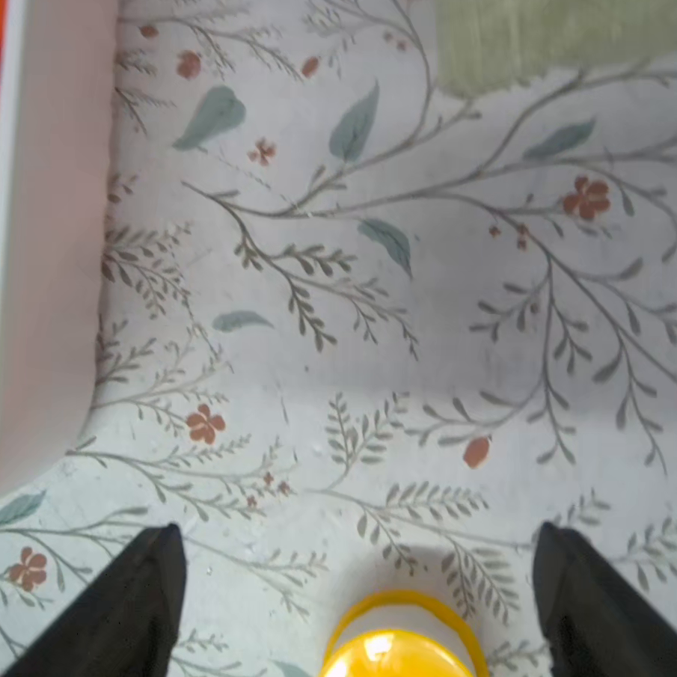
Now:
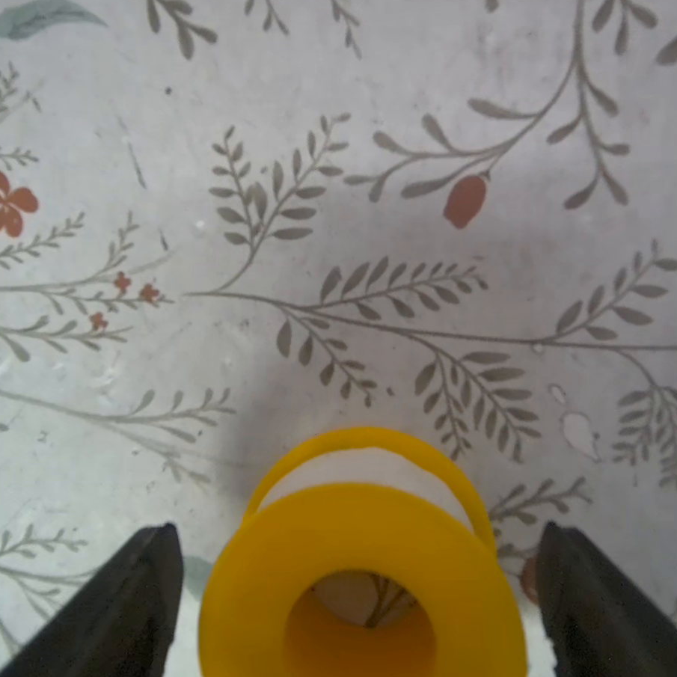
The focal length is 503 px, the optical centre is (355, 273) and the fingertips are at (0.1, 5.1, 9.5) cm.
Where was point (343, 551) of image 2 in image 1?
[392, 672]
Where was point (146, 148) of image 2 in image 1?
[290, 399]
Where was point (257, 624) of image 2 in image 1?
out of view
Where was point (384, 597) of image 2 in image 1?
out of view
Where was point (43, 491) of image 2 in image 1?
[205, 607]
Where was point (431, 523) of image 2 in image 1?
[445, 663]
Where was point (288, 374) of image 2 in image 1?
[363, 548]
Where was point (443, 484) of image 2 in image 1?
[456, 635]
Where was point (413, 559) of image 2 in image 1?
out of view
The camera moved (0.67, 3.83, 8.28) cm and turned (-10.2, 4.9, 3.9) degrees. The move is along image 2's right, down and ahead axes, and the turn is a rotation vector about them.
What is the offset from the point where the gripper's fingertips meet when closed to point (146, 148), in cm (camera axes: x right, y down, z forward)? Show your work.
In image 1: (290, 399)
Lens distortion: small, but non-square pixels can throw off triangulation
Depth by eye ≈ 11.0 cm
Right of the camera = (x - centre x) * depth / focal length = (146 - 355) * 11.0 / 503 = -4.6 cm
Down from the camera = (y - centre y) * depth / focal length = (148 - 273) * 11.0 / 503 = -2.7 cm
From the fingertips = (right, down, depth) - fingertips = (-4.6, -2.7, 11.0) - (0.1, 5.1, 9.5) = (-4.7, -7.8, 1.5) cm
Would closing now pinch that exact spot? no
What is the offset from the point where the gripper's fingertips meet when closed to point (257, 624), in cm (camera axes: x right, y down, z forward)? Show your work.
In image 1: out of view, so can't triangulate
Depth by eye ≈ 8.2 cm
Right of the camera ≈ -1.6 cm
Down from the camera ≈ 5.3 cm
From the fingertips = (right, down, depth) - fingertips = (-1.6, 5.3, 8.2) - (0.1, 5.1, 9.5) = (-1.7, 0.2, -1.3) cm
Would closing now pinch that exact spot? yes
